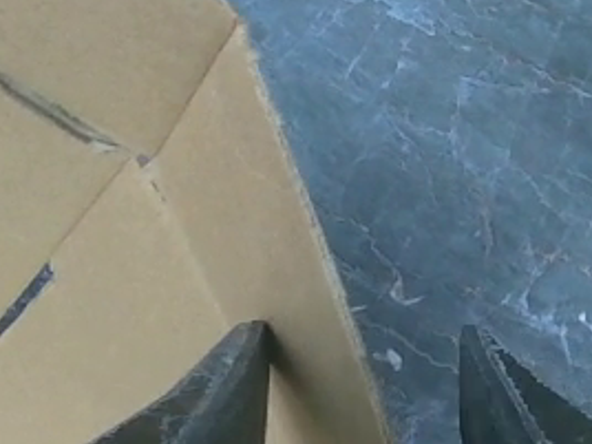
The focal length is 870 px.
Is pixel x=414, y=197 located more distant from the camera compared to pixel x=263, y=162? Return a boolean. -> true
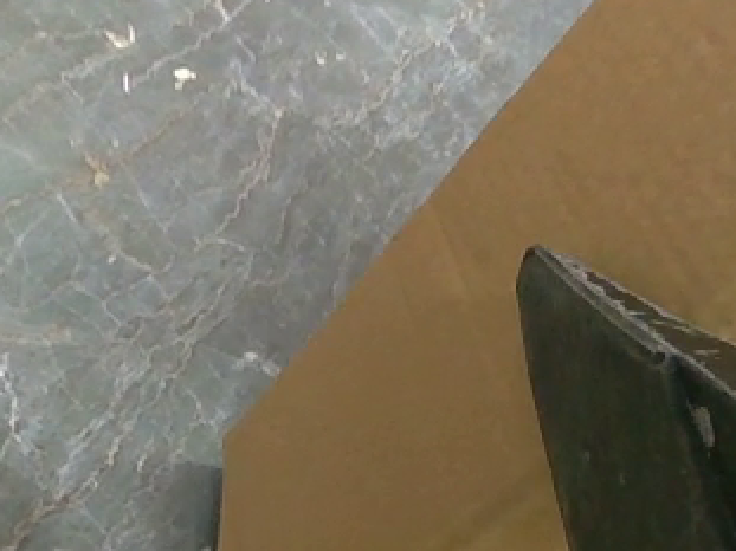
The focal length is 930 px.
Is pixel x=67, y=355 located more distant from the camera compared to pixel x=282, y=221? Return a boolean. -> false
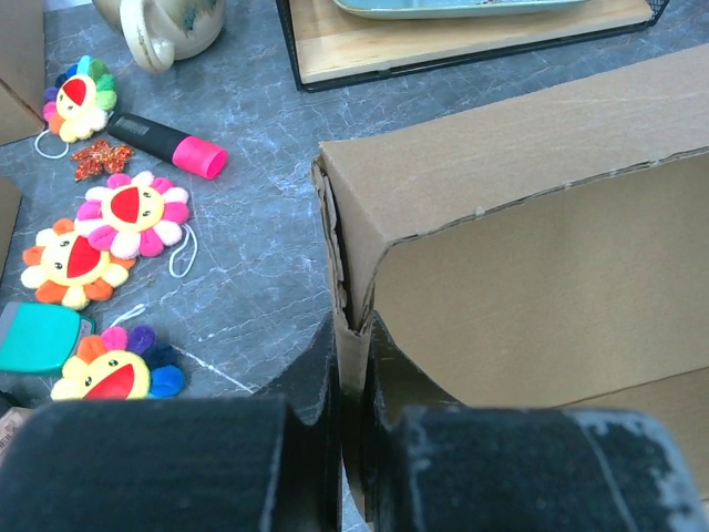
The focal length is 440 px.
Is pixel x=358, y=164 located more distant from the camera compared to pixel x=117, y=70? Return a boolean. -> false
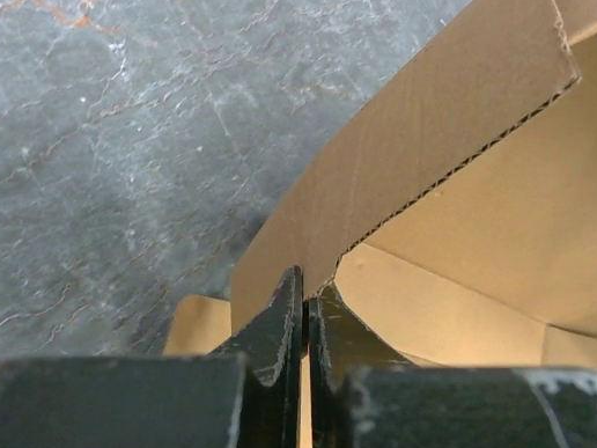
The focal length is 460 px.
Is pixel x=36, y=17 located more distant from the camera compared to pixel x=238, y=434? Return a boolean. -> true
